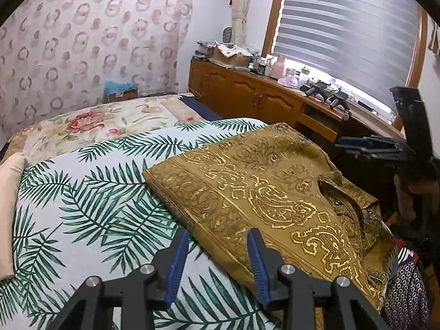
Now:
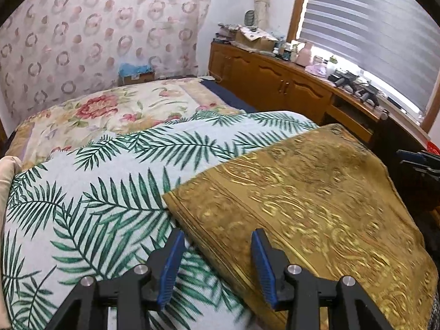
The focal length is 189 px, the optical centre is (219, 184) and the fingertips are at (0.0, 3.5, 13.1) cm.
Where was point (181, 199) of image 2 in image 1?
[154, 173]
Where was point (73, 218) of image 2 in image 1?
[77, 191]
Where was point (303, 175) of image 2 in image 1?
[242, 158]
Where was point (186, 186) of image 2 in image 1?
[158, 166]
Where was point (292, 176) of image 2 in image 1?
[234, 158]
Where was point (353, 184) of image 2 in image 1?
[288, 164]
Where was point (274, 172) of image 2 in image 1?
[220, 156]
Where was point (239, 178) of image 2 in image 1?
[193, 160]
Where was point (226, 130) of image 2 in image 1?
[191, 133]
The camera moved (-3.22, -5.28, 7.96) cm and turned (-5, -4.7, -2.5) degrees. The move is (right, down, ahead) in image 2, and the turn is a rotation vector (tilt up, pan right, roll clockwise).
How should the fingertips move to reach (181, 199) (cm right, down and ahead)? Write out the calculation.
Match in image 1: (154, 173)
Lens distortion: small
With the camera's turn undone = (154, 173) rotated by (5, 4.7, 2.5) degrees = (171, 154)
Shift in y = 154 - 199 = -45 px
Pixels from centre = 154 - 184 = -30 px
Depth = (focal length · move down - pixels from centre · move ahead) / shift = (189 · (-5.28) - (-30) · 7.96) / (-45) = (-997.92 - (-238.8)) / (-45) = -759.12 / (-45) = 16.9 cm
Right of the camera = (x - centre x) · depth / focal length = (181 - 219) · 16.9 / 189 = -3.4 cm
Down from the camera = (y - centre y) · depth / focal length = (199 - 184) · 16.9 / 189 = 1.3 cm
Offset = (right, down, depth) - fingertips = (-3.4, 1.3, 16.9) - (0.0, 3.5, 13.1) = (-3.4, -2.2, 3.8) cm
Would closing now pinch that exact spot? no
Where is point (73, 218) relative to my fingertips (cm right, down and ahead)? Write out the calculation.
Match in image 1: (77, 191)
Lens distortion: too large to triangulate
Depth ≈ 15.2 cm
Right of the camera ≈ -15.3 cm
Down from the camera ≈ 3.5 cm
Offset = (right, down, depth) - fingertips = (-15.3, 3.5, 15.2) - (0.0, 3.5, 13.1) = (-15.3, 0.0, 2.1) cm
Would closing now pinch that exact spot? no
